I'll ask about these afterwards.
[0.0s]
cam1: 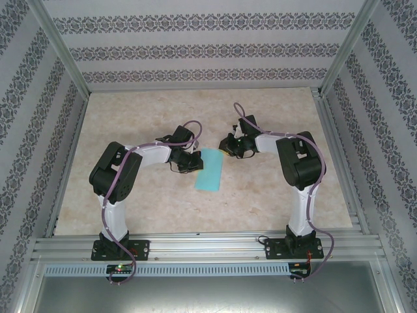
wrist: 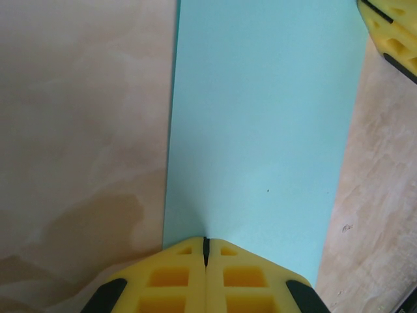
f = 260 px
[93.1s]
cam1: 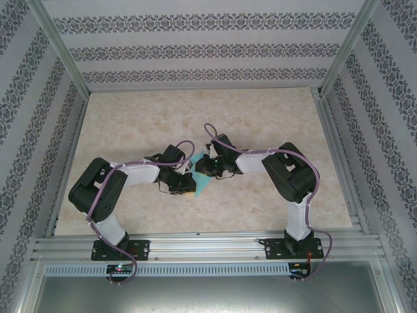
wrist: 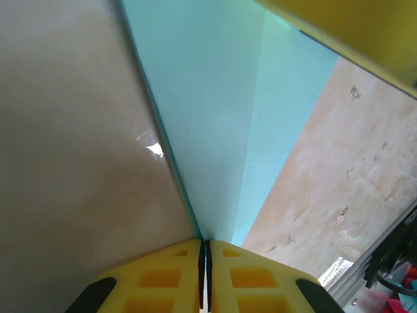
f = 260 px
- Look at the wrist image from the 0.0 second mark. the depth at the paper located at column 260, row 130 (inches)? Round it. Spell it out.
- four inches
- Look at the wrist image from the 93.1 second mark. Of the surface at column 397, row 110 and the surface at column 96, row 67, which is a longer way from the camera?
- the surface at column 397, row 110
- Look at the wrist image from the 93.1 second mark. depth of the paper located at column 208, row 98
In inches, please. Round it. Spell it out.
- three inches
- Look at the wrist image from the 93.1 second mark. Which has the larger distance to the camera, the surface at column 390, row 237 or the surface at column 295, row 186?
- the surface at column 390, row 237
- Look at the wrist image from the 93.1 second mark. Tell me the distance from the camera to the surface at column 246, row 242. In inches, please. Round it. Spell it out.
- four inches
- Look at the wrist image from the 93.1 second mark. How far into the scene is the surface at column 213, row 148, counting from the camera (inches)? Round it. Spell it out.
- three inches
